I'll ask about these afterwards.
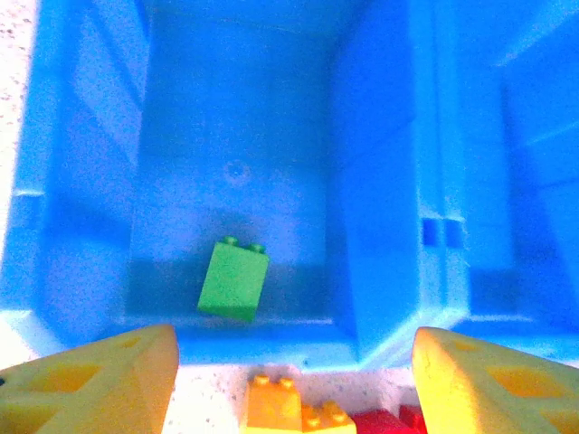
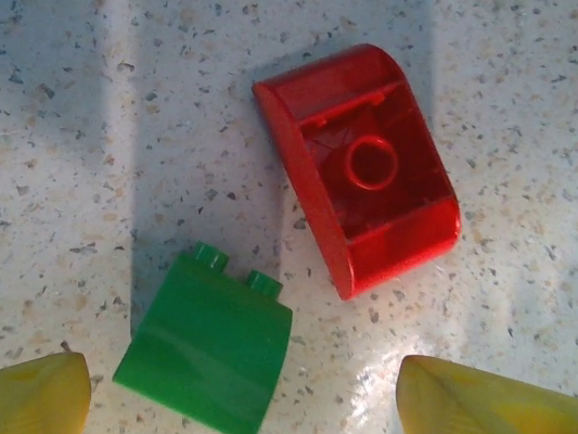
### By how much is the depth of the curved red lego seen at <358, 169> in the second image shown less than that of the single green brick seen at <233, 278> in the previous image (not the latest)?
9.2 cm

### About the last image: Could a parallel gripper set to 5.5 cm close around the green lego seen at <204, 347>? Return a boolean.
True

